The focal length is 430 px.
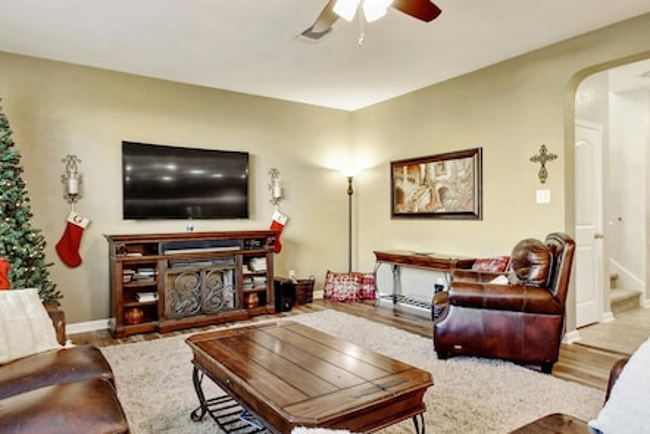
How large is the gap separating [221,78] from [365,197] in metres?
2.57

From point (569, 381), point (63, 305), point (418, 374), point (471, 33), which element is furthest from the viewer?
point (63, 305)

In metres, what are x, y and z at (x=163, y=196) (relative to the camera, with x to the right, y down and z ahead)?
(-1.78, -0.23, 4.78)

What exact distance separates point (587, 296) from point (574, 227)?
3.24 feet

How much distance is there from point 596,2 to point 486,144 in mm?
1659

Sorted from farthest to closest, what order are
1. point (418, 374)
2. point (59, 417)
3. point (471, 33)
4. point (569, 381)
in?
point (471, 33) → point (569, 381) → point (418, 374) → point (59, 417)

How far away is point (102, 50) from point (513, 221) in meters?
4.23

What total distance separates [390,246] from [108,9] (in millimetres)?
4070

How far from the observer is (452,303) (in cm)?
335

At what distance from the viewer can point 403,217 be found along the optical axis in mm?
5542

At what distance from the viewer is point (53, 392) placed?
5.65 ft

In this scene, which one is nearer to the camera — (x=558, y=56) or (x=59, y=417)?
(x=59, y=417)

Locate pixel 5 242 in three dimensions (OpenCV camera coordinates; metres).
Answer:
(-2.50, 0.19, 3.41)

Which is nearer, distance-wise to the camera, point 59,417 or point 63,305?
point 59,417

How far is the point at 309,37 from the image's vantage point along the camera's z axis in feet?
11.1

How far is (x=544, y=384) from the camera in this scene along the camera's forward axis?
289cm

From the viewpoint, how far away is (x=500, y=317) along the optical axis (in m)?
3.20

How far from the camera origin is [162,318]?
4312mm

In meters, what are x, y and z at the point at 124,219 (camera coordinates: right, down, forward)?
(-2.13, 0.03, 4.61)

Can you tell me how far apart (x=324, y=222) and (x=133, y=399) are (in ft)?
12.3

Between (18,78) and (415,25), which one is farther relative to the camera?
(18,78)

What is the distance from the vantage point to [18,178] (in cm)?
360

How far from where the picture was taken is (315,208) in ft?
19.7
